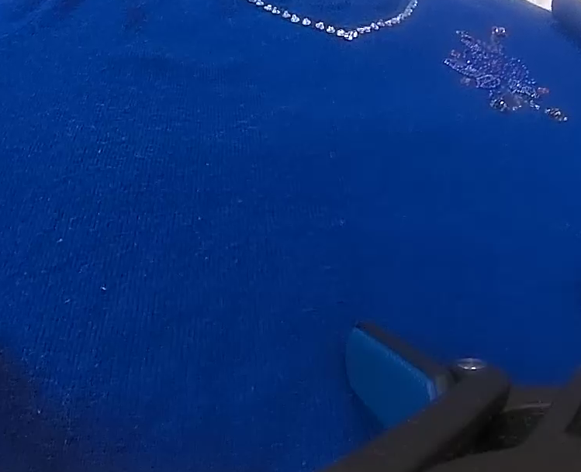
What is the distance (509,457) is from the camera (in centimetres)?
7.0

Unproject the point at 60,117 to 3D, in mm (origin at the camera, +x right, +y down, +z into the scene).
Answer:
(-94, -49, 223)

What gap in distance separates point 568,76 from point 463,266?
0.754ft

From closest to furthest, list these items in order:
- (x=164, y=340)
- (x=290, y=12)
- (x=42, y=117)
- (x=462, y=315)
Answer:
(x=164, y=340) < (x=462, y=315) < (x=42, y=117) < (x=290, y=12)

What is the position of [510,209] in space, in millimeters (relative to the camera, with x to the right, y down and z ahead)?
(91, -9, 225)

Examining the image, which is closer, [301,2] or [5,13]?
[5,13]

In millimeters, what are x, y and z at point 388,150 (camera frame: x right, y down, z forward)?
(42, -35, 241)

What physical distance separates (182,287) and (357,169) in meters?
0.091

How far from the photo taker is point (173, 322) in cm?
16.2

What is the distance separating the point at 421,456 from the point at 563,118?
27.9cm

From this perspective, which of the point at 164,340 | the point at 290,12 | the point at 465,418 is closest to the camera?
the point at 465,418

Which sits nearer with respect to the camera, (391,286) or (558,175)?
(391,286)

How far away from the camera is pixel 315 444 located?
142mm

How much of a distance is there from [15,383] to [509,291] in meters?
0.160

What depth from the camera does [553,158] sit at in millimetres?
262

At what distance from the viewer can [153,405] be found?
0.142m

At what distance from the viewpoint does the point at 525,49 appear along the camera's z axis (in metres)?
0.368

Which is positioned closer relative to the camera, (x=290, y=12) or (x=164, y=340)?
(x=164, y=340)

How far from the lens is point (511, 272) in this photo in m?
0.199

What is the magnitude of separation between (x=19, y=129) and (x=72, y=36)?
96 millimetres

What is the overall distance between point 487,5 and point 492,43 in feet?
0.265

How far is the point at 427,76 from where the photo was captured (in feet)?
1.007

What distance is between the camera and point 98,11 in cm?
31.2
